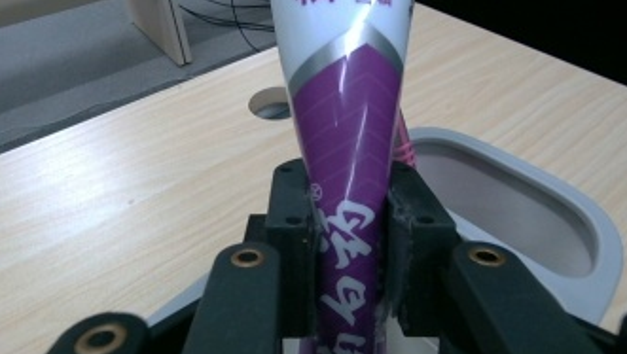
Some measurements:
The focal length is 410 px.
1. What's the camera-distance offset of pixel (23, 228) beyond the toothpaste tube seen at (343, 184), in inches?
7.2
2. 19 in — is pixel (12, 347) closer than that to the camera?
Yes.
3. Give me the range from the camera to pixel (165, 31). I need it in inches.
61.8
